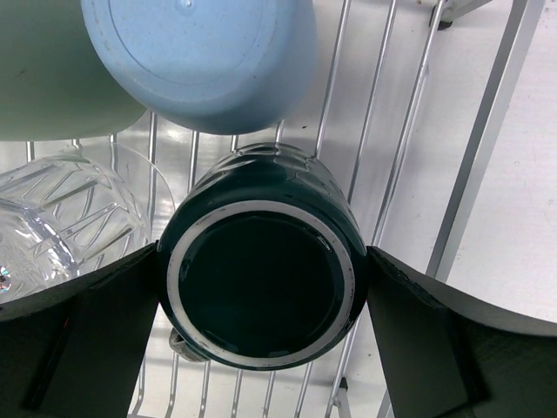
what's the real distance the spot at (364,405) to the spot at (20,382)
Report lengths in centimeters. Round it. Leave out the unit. 31
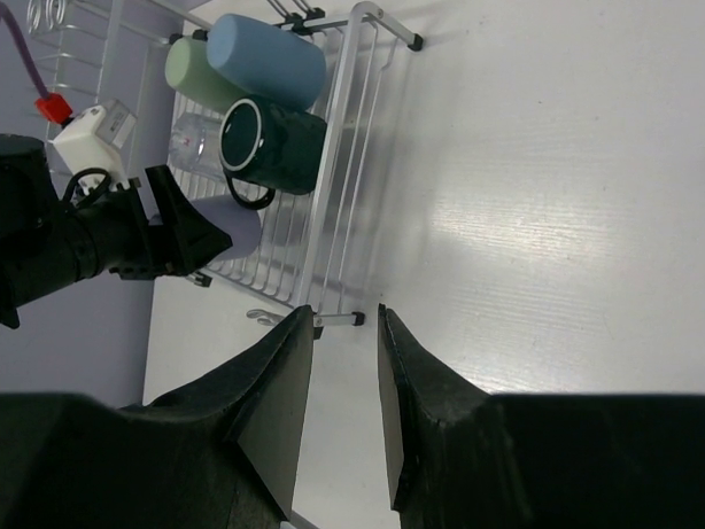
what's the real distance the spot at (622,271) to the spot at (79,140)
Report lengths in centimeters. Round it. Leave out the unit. 44
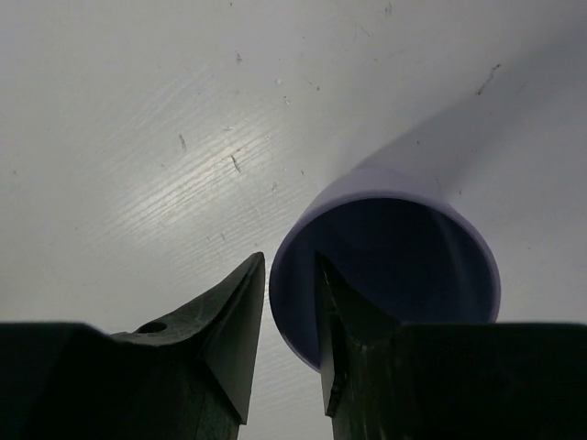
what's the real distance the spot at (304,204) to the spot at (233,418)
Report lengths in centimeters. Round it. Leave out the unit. 15
